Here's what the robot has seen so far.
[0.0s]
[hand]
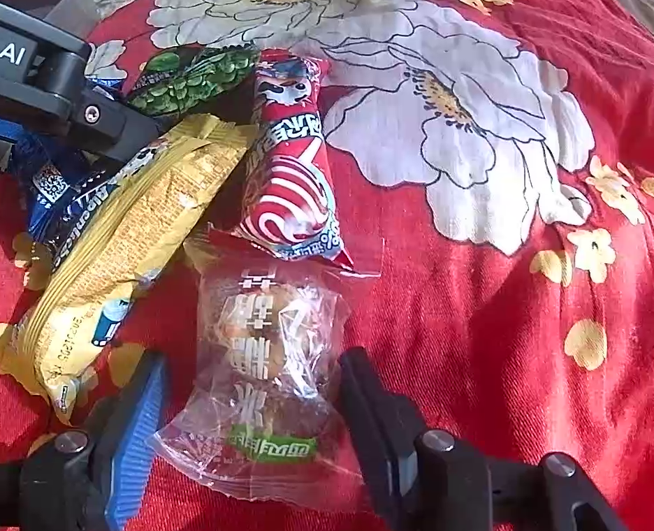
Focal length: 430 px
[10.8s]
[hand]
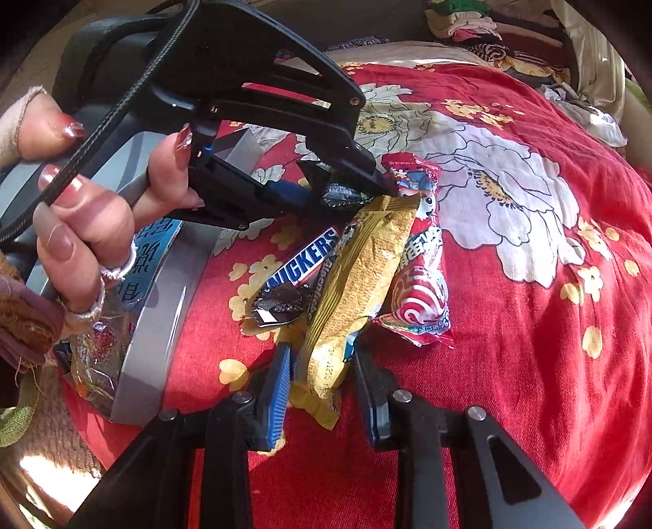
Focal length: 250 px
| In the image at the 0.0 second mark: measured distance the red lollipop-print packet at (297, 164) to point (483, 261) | 70 millimetres |
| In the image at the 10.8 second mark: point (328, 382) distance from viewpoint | 98 millimetres |
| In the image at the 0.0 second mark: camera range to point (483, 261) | 139 millimetres |
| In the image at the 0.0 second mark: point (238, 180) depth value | 126 millimetres |
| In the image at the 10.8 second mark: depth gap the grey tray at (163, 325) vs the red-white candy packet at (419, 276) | 45 millimetres |
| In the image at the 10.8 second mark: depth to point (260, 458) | 97 millimetres |
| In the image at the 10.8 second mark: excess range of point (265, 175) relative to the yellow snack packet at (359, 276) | 117 millimetres |
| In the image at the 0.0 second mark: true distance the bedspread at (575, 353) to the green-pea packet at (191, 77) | 158 millimetres |
